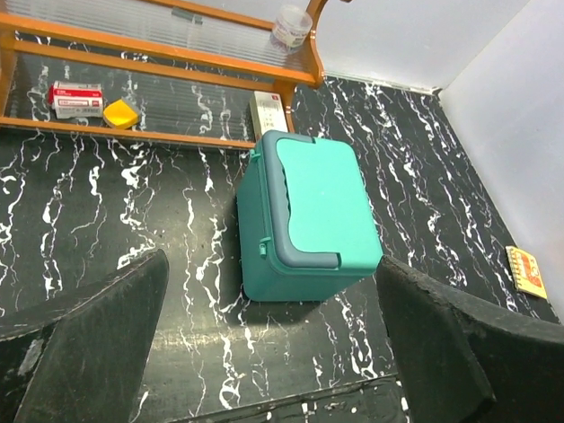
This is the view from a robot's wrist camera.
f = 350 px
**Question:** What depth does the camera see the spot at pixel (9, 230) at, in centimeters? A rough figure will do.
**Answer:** That's 45 centimeters.

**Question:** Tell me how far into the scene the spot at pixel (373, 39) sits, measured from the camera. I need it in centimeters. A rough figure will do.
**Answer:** About 88 centimeters.

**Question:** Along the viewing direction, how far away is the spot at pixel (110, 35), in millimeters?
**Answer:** Estimated at 468 millimeters.

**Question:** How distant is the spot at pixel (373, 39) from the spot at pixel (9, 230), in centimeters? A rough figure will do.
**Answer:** Straight line: 86 centimeters.

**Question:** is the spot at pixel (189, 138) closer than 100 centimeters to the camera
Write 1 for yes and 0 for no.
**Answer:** 1

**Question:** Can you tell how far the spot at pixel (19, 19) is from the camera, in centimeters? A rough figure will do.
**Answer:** That's 43 centimeters.

